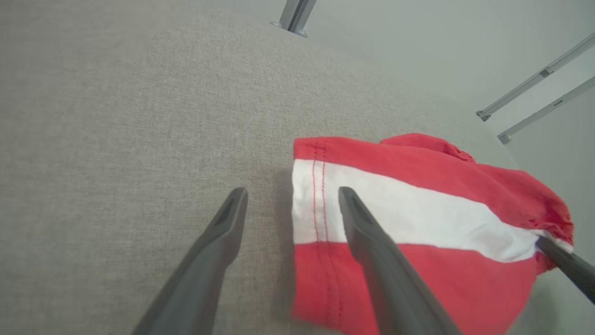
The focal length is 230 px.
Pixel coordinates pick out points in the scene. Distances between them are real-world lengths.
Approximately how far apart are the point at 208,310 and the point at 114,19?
220mm

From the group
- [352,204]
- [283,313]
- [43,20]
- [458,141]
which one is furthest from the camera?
[458,141]

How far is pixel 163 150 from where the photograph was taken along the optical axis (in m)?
0.131

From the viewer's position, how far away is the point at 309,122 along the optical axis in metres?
0.198

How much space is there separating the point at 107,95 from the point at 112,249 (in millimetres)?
91

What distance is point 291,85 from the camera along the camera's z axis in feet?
0.714

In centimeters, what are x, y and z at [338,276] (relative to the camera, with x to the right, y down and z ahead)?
(1.9, 5.2, 10.3)

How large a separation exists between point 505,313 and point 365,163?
0.121 m

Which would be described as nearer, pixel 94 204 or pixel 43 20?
pixel 94 204

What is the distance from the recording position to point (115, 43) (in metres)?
0.158

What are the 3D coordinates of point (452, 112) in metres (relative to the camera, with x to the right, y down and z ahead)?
(0.285, -0.087, 0.411)

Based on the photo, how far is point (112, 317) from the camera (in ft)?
0.288

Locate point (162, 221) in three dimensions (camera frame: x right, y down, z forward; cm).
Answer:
(-6.6, 3.0, 11.3)

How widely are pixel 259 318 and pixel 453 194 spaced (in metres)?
0.135

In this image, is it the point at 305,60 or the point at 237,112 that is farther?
the point at 305,60

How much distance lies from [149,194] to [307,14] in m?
0.612

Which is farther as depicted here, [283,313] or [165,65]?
[165,65]

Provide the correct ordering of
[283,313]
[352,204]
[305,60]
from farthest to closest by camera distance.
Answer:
[305,60], [283,313], [352,204]

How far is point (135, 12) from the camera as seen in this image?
18.7 cm

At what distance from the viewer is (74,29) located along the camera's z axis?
0.151 m

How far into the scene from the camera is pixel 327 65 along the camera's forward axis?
0.909 ft

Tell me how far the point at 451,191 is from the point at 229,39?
225 millimetres

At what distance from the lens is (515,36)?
2.297 ft
